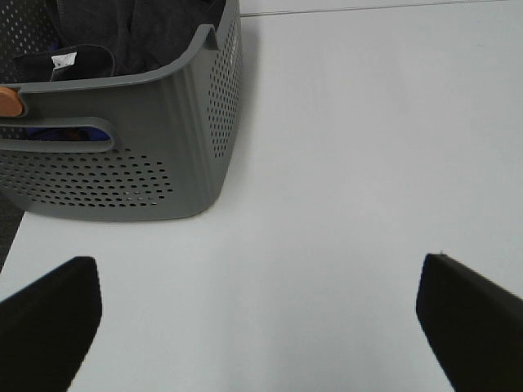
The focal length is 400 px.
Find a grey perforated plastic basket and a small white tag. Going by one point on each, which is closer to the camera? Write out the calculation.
Grey perforated plastic basket: pixel (167, 118), depth ≈ 31.4 cm
Small white tag: pixel (64, 60), depth ≈ 40.6 cm
Comparison: 31.4 < 40.6
Answer: grey perforated plastic basket
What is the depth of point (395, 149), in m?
0.485
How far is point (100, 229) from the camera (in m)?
0.434
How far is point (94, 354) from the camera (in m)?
0.353
